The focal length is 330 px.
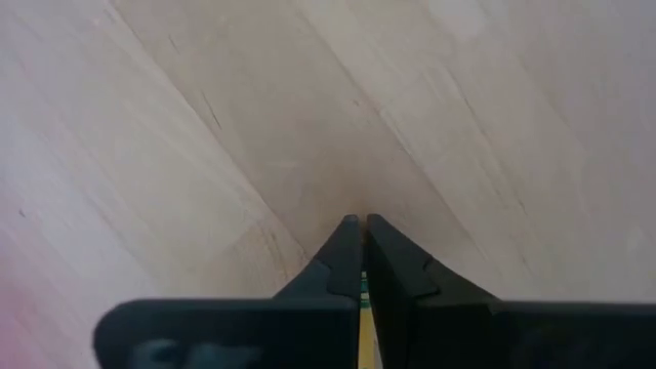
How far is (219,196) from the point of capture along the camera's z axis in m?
0.110

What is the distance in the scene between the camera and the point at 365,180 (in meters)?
0.110

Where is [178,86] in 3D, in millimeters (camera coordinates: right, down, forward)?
(-49, -32, 109)

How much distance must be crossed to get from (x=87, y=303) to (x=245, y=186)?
0.068m

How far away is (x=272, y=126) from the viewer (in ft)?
0.359

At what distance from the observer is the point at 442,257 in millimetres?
111

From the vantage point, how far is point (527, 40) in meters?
0.109

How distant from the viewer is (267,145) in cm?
11.0

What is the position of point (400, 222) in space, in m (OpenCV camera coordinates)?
(0.025, 0.013, 0.111)

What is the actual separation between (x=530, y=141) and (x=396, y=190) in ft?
0.158

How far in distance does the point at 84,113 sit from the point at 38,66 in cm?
2.0

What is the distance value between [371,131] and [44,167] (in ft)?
0.358

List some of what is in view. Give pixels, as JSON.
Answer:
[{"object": "yellow pencil", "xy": [363, 308]}]

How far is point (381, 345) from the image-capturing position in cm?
7.8

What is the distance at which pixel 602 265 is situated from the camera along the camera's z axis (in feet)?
0.364
